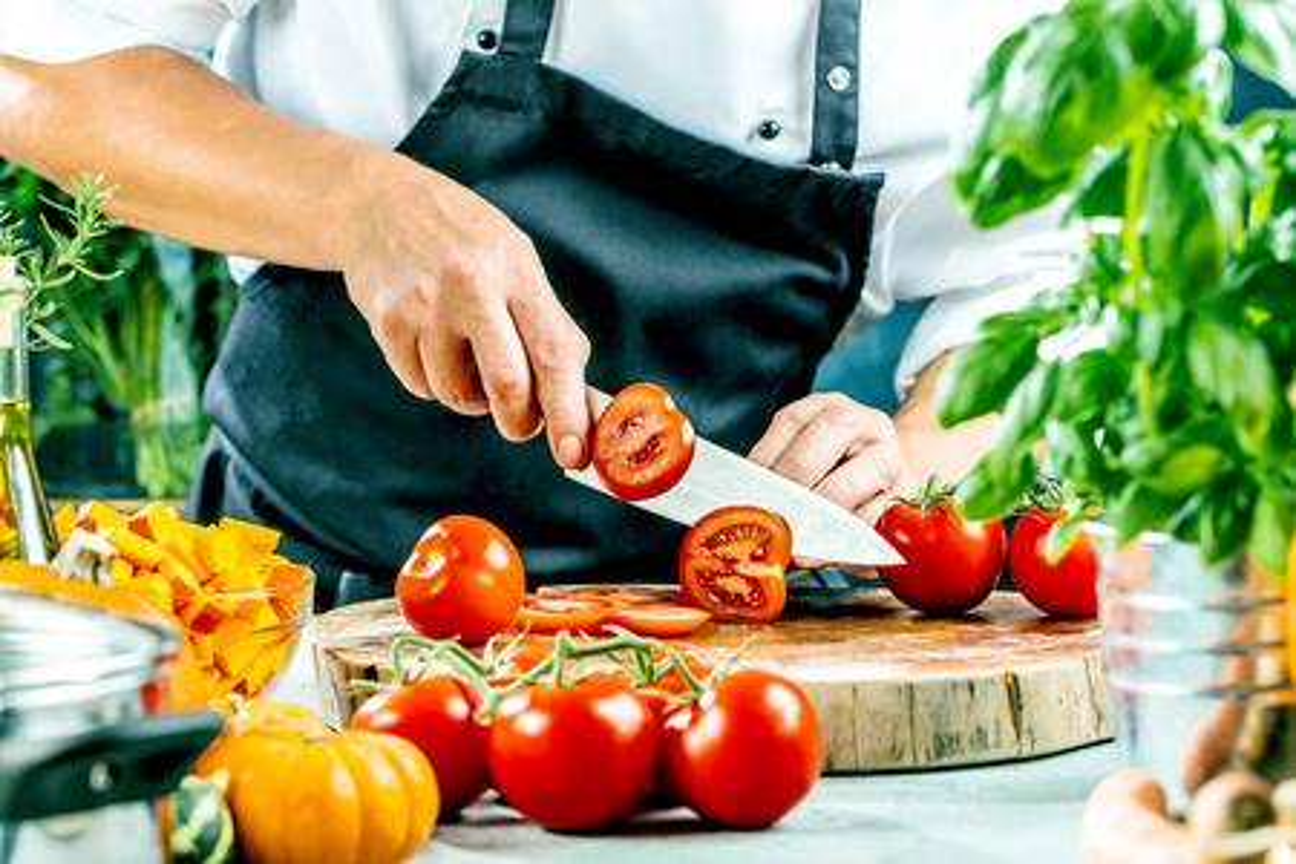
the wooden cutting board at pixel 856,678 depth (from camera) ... 108 cm
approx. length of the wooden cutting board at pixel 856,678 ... 35 cm
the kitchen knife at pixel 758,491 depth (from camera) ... 128 cm
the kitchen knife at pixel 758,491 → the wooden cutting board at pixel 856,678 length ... 21 cm
